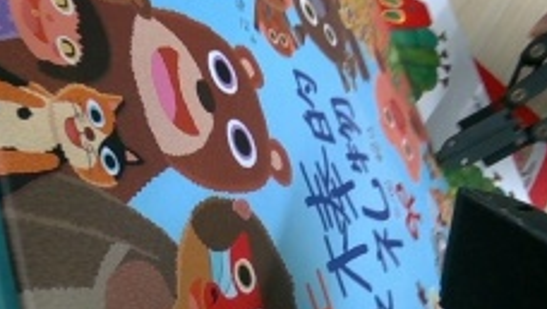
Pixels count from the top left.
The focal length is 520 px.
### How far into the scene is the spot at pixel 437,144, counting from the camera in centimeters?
Close to 30.5 cm.

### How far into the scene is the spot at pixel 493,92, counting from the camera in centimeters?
Close to 35.1 cm.

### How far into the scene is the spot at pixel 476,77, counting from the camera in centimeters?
Close to 33.2 cm.

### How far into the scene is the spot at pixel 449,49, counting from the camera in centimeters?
Close to 32.9 cm.

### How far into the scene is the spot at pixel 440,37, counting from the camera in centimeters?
Close to 32.9 cm.

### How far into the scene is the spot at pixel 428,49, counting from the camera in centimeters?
Close to 32.2 cm.

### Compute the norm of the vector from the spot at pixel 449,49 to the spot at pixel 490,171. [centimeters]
It's about 7.6 cm.

